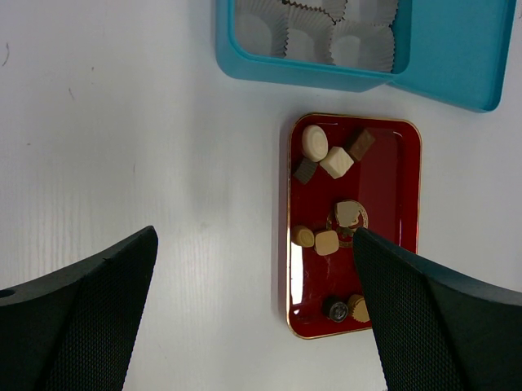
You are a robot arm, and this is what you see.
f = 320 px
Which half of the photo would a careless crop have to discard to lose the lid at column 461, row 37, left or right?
Right.
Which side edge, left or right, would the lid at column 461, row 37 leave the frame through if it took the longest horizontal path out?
Left.
